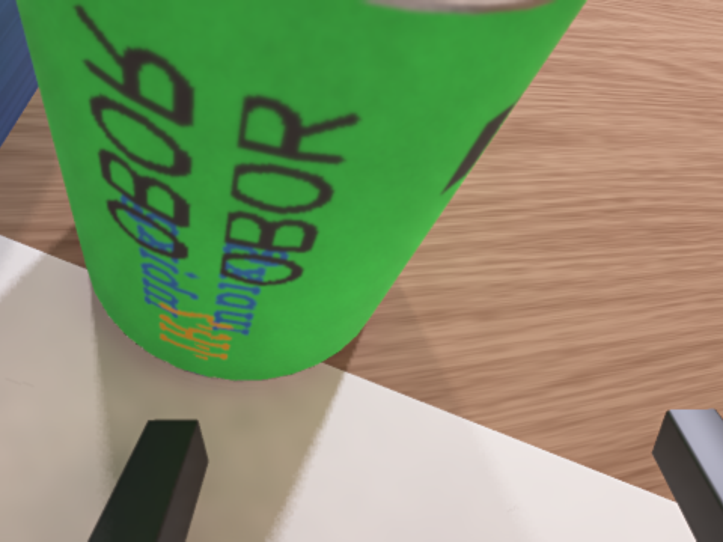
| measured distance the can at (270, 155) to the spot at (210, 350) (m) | 0.062 |
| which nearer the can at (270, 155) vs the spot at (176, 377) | can at (270, 155) |
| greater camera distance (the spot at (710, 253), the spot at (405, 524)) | spot at (710, 253) |
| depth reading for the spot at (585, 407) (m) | 0.160 |
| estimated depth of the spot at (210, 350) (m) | 0.118 |
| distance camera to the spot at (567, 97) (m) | 0.225 |
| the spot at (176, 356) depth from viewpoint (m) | 0.125 |
